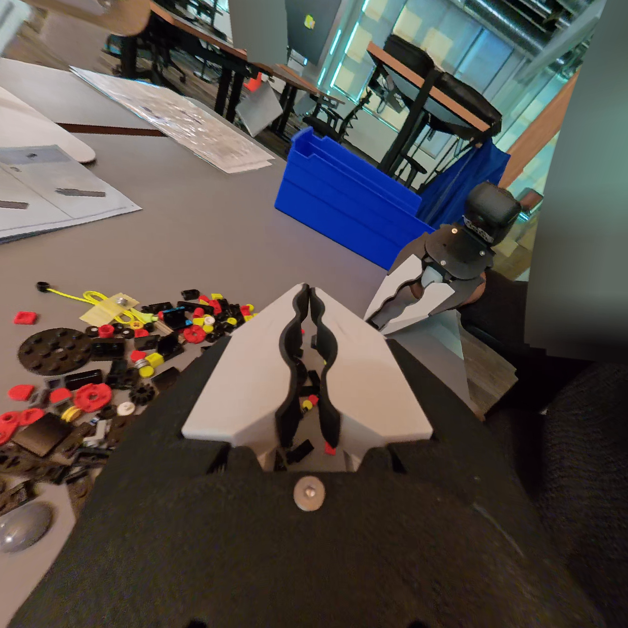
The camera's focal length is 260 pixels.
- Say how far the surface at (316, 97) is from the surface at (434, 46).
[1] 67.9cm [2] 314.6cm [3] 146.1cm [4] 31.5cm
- [2]
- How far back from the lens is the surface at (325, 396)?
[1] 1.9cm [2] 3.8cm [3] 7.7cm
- [3]
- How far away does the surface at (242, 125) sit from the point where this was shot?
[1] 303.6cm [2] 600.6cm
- [1]
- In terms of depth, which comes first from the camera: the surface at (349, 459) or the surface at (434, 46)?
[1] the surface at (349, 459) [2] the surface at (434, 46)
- [1]
